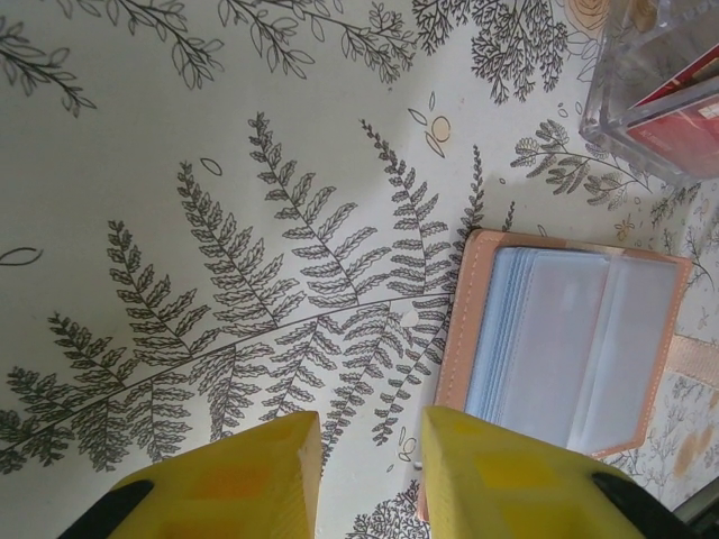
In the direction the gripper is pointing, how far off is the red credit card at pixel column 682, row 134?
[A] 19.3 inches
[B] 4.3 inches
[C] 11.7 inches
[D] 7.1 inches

[B] 4.3 inches

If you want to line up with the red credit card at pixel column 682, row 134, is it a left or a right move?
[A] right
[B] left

[A] right

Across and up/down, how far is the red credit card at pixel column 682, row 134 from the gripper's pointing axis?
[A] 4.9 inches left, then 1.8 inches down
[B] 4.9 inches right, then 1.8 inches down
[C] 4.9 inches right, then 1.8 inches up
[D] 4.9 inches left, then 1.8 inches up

[C] 4.9 inches right, then 1.8 inches up

